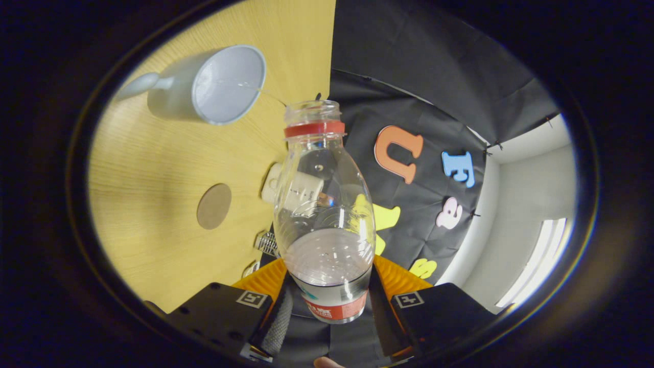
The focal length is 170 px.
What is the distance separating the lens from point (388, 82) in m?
0.761

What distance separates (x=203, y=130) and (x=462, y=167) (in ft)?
4.557

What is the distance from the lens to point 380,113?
2.703ft

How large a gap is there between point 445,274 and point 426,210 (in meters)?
0.845

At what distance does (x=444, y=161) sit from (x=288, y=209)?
1.150 m

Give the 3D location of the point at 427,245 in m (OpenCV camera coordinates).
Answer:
(0.631, 0.418, 0.925)

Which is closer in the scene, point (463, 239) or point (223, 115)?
point (223, 115)

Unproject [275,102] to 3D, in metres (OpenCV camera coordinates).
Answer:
(-0.148, -0.264, 0.363)

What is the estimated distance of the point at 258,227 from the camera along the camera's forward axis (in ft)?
2.060

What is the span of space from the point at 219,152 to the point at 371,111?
0.816 m

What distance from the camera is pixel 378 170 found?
84.6 centimetres

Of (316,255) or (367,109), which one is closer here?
(316,255)

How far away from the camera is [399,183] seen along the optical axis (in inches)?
34.09

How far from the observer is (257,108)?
0.307 m

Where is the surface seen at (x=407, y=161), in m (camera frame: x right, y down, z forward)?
(0.430, -0.187, 0.869)

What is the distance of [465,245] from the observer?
3.469ft

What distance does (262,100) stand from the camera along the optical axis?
30.4 centimetres

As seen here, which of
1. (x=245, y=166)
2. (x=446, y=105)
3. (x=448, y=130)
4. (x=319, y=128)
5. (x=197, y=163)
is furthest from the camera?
(x=448, y=130)

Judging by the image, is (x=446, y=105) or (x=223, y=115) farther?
(x=446, y=105)

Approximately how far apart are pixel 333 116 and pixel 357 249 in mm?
83

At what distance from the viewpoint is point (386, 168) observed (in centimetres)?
85.1

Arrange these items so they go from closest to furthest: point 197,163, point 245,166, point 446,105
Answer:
point 197,163, point 245,166, point 446,105

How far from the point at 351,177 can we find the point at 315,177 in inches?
0.76
